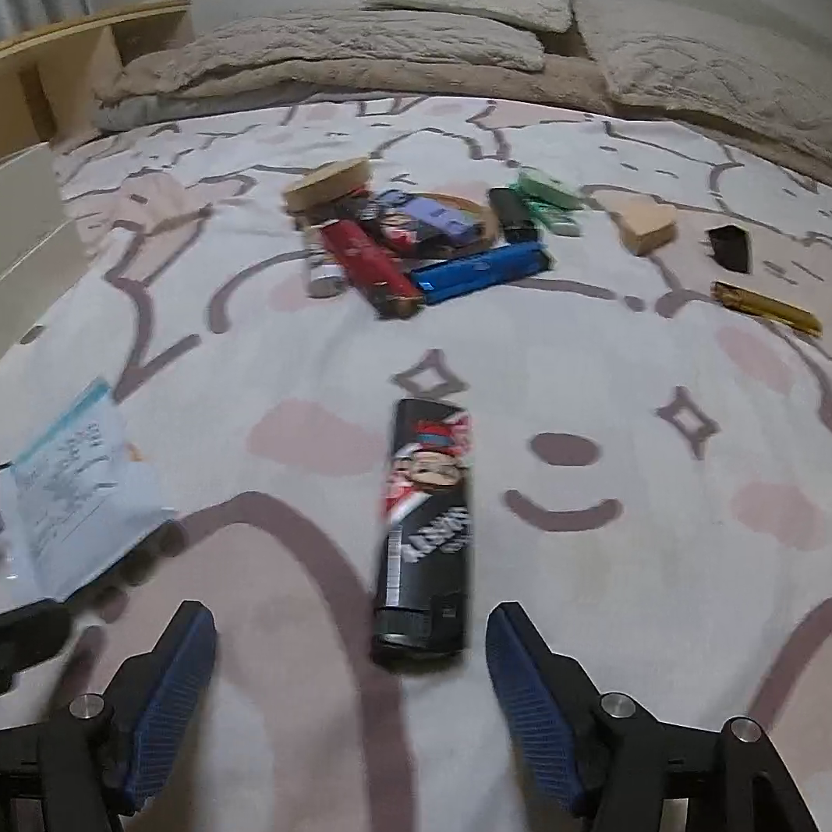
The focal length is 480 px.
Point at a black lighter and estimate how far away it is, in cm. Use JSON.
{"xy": [424, 561], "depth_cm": 11.9}
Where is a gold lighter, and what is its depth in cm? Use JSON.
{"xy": [731, 296], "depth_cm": 18.5}
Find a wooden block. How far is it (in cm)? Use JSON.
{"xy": [645, 222], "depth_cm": 22.4}
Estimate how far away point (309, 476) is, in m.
0.151
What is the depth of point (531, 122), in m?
0.405
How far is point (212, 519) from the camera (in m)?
0.145
